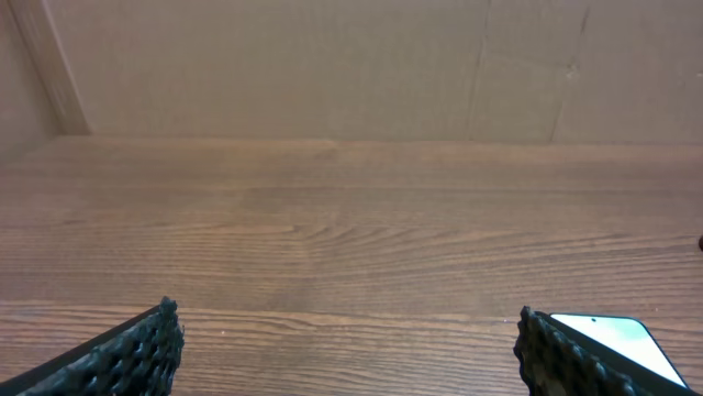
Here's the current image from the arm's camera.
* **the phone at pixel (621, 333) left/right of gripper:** right
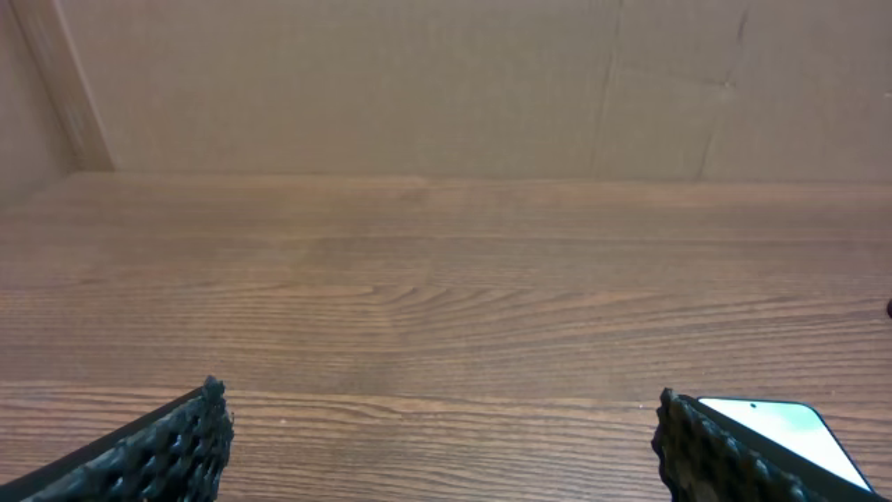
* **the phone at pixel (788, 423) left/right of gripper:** right
